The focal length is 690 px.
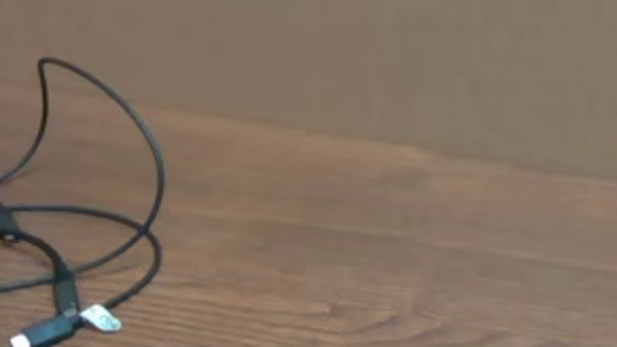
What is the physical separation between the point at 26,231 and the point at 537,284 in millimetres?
326

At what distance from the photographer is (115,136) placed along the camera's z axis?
61.0cm

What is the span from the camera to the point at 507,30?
1.842 ft

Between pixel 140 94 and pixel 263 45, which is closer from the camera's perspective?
pixel 263 45

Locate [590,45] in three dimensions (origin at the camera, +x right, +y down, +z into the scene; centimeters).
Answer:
(23.0, -10.7, 54.6)

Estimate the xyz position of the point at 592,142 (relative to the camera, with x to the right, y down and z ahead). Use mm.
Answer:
(247, -29, 575)

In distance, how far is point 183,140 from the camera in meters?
0.608

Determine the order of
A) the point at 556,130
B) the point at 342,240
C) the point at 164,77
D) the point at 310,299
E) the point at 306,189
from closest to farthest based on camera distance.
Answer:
the point at 310,299 < the point at 342,240 < the point at 306,189 < the point at 556,130 < the point at 164,77

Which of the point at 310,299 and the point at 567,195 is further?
the point at 567,195

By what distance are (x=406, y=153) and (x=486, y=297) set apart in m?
0.219

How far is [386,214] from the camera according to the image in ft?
1.657

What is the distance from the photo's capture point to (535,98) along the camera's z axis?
576 millimetres

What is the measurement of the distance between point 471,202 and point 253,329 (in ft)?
0.732

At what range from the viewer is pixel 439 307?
1.318 ft

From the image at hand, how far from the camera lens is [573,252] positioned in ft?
1.516

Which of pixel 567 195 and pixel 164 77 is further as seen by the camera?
pixel 164 77

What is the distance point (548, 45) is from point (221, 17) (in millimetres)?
278

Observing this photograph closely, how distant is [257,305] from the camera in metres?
0.402

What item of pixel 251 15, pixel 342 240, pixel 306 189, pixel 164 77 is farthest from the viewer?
pixel 164 77

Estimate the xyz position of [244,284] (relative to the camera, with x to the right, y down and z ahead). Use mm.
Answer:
(-36, 67, 420)

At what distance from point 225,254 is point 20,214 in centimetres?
14.1

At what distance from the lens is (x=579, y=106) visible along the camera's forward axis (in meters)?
0.567

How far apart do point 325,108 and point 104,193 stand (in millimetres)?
207
